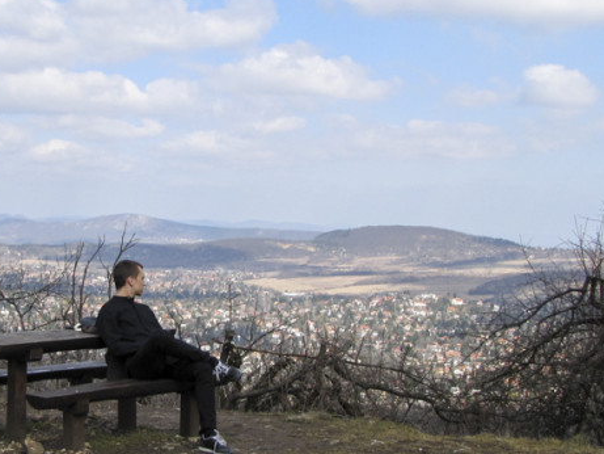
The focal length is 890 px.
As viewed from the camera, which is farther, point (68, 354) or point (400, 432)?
point (68, 354)

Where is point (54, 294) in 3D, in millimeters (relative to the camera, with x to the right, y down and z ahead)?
(-3418, 931, 11950)

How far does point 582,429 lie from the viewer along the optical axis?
393 inches

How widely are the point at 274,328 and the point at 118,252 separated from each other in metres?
2.62

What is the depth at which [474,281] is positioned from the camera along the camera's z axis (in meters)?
19.2

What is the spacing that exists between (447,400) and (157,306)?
396 cm

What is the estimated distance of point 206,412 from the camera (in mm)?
6542

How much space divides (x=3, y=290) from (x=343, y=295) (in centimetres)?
637

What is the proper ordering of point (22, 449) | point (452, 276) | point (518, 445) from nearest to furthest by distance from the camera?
point (22, 449) → point (518, 445) → point (452, 276)

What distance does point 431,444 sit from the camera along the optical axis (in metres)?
7.34

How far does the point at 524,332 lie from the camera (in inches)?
394

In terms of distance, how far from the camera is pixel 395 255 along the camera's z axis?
2723 cm

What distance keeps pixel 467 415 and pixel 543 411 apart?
2.54 feet

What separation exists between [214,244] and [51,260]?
16611 mm

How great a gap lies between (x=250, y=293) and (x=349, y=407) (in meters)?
2.80

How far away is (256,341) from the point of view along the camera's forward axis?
1027cm

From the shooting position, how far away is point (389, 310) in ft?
41.2

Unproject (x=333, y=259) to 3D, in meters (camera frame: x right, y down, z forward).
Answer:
(0.90, 1.00, 27.28)

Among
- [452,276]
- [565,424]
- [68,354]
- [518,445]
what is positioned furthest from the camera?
[452,276]

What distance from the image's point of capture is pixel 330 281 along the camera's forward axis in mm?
22492

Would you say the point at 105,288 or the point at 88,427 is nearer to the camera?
the point at 88,427

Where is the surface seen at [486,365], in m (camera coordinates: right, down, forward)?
(1.99, 1.53, 10.05)

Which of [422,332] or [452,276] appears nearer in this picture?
[422,332]
